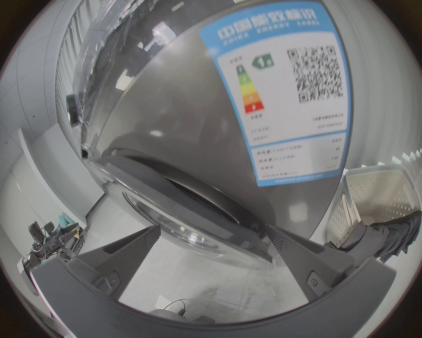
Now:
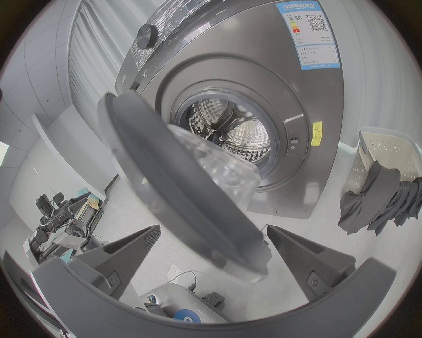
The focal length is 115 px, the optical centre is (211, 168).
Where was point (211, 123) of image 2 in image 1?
hidden
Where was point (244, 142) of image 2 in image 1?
hidden
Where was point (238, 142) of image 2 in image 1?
hidden
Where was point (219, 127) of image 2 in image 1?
hidden
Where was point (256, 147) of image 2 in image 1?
hidden
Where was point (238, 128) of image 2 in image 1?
hidden
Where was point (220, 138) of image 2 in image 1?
hidden
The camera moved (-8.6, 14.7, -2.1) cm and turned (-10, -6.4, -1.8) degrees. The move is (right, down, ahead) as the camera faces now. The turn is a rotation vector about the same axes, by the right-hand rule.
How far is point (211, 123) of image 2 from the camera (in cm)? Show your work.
In image 1: hidden, so can't triangulate
Depth by eye ≈ 63.3 cm
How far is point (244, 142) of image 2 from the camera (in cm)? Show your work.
In image 1: hidden, so can't triangulate
Depth by eye ≈ 55.4 cm
